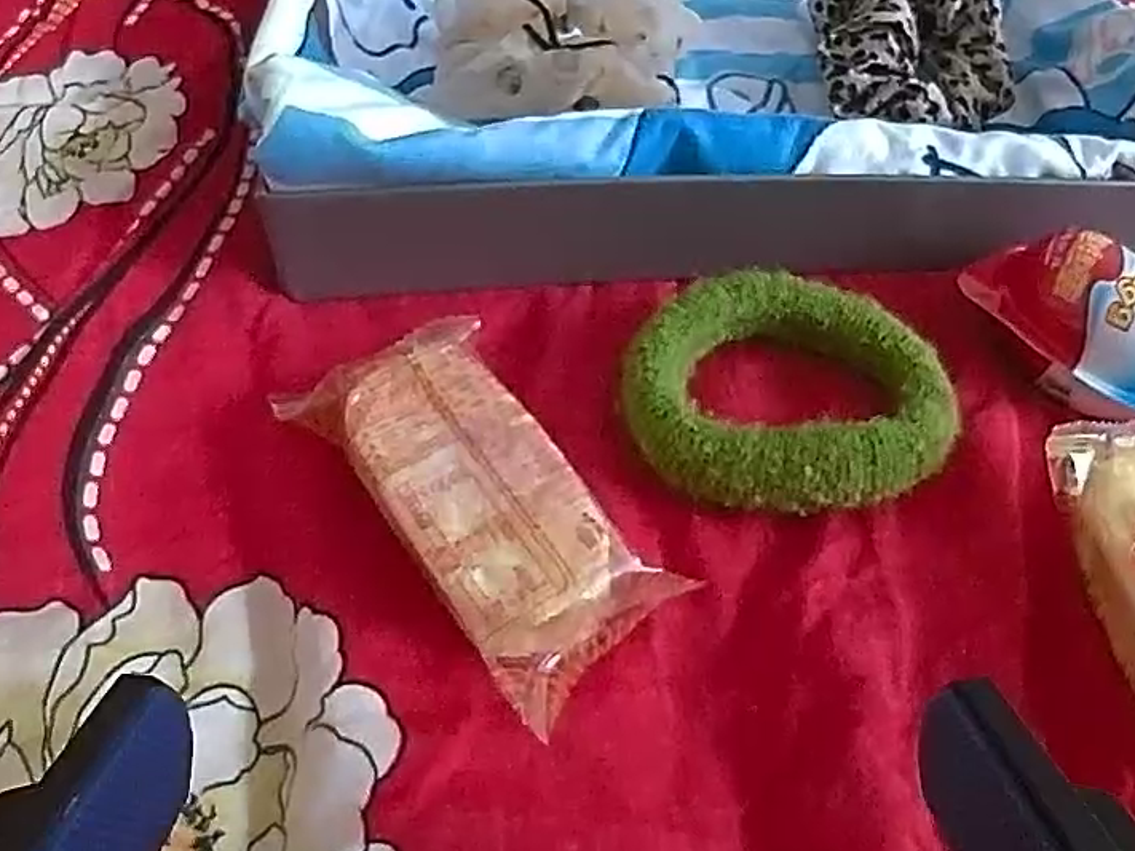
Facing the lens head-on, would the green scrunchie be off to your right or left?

left

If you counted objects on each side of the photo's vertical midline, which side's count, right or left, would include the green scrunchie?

right

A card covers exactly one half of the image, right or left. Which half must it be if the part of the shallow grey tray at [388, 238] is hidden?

left

